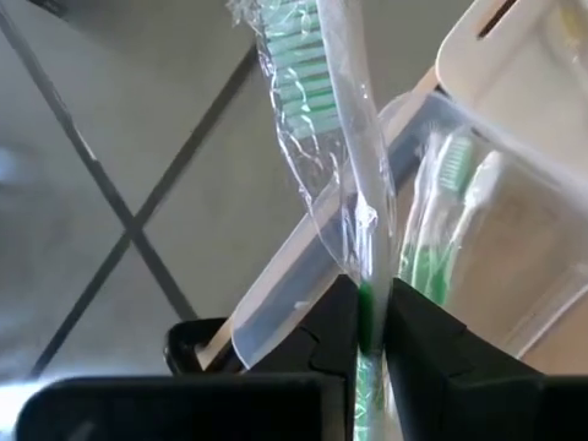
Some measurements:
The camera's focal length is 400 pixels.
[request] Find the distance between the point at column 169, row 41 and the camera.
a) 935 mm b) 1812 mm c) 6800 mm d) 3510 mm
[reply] b
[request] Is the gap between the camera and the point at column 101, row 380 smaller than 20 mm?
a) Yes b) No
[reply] b
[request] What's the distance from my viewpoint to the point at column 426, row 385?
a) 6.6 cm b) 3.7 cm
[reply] a
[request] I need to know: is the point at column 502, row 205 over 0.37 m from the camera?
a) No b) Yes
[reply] a
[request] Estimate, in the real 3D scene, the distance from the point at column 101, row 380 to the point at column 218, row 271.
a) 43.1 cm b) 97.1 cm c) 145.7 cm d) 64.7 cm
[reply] c
